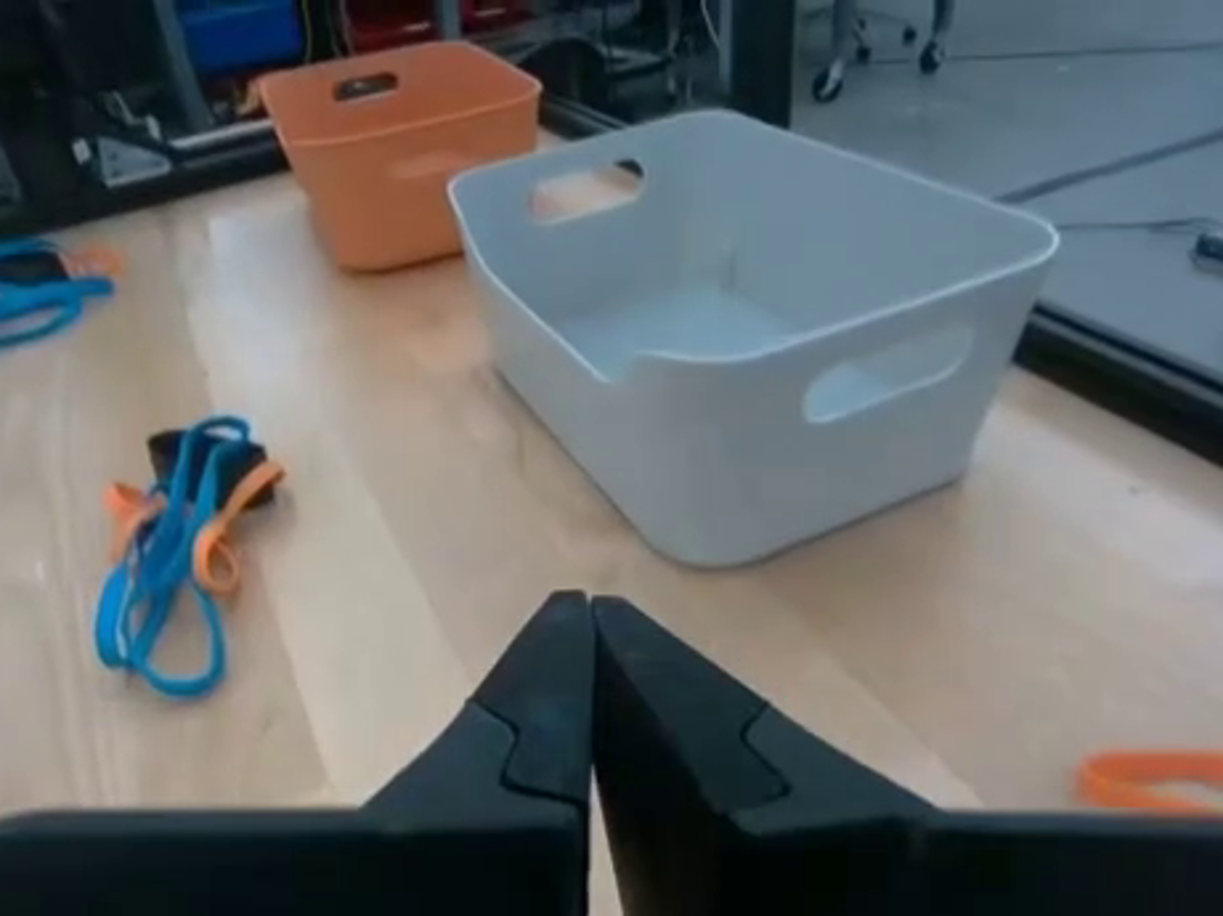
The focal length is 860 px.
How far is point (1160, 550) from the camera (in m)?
0.25
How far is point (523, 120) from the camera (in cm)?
45.8
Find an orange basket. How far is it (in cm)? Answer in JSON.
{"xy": [449, 91], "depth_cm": 61.2}
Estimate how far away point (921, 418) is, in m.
0.26
